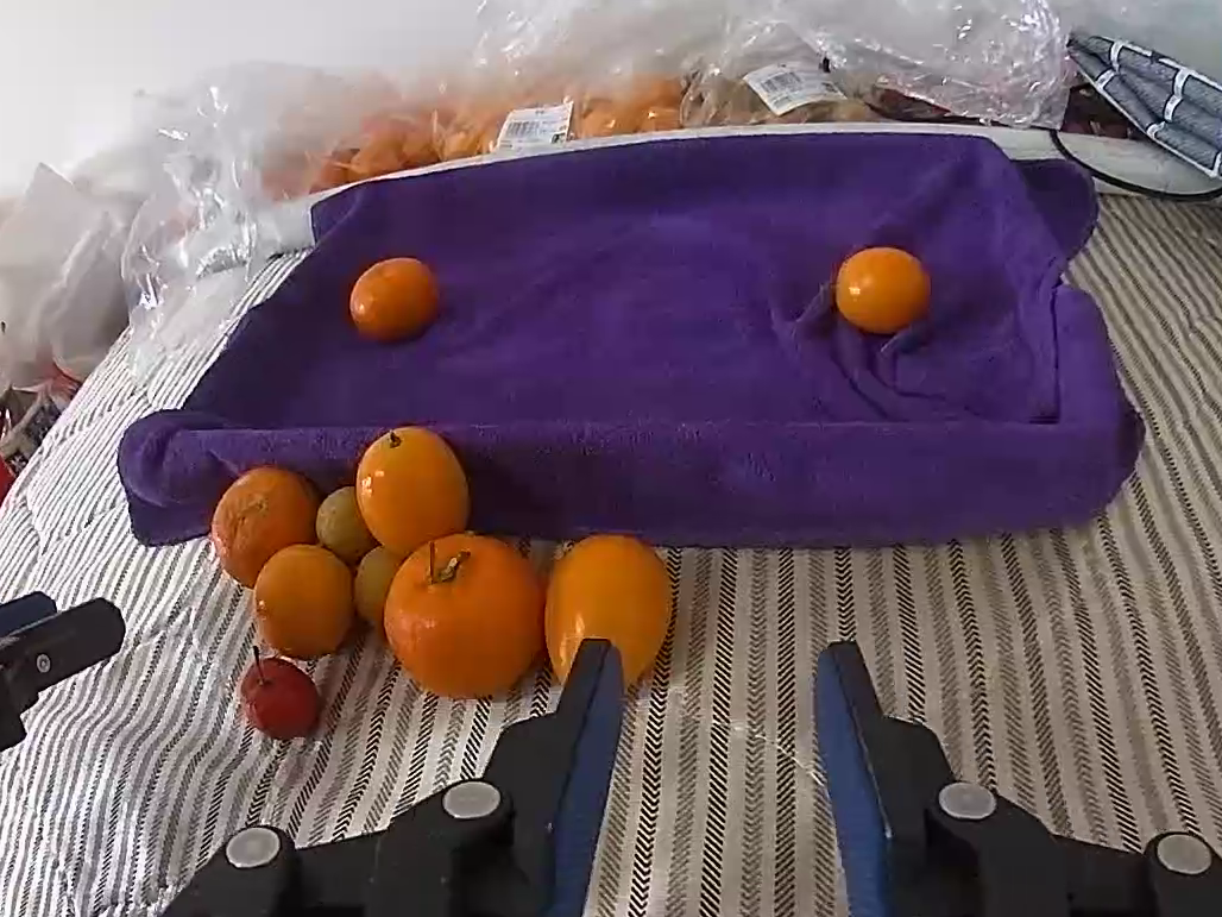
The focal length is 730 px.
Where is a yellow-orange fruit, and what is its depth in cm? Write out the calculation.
Pixel: (612, 602)
Edges: (546, 596), (671, 621)
Span in the image = √((671 − 546)² + (621 − 596)²) = 127 px
Actual span ≈ 3.1 cm
Depth = focal length × actual span ÷ span in the image = 730 × 3.1 ÷ 127 = 17.8 cm
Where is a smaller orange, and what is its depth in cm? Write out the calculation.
Pixel: (880, 290)
Edges: (831, 291), (930, 291)
Span in the image = 930 − 831 = 99 px
Actual span ≈ 3.5 cm
Depth = focal length × actual span ÷ span in the image = 730 × 3.5 ÷ 99 = 25.8 cm
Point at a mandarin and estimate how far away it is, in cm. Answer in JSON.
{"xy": [392, 299], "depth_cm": 28.4}
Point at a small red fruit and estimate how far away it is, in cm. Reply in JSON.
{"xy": [279, 697], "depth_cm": 17.0}
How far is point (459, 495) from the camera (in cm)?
18.8
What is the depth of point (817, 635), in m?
0.185
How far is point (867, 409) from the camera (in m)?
0.227
